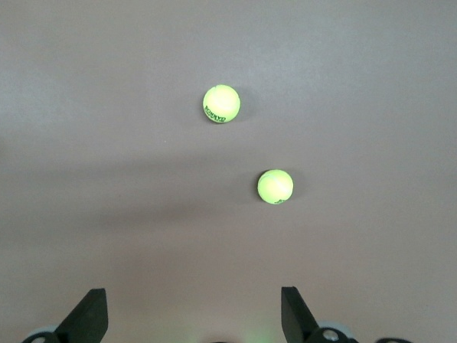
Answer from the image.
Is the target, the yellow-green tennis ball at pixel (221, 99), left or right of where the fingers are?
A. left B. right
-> B
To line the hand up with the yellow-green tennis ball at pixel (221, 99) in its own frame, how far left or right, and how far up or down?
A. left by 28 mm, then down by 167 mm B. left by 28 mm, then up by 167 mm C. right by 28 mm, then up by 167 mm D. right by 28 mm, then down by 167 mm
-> C
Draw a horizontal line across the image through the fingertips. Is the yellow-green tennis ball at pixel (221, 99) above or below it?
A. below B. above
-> B
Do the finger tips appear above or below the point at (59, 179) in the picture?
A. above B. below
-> B
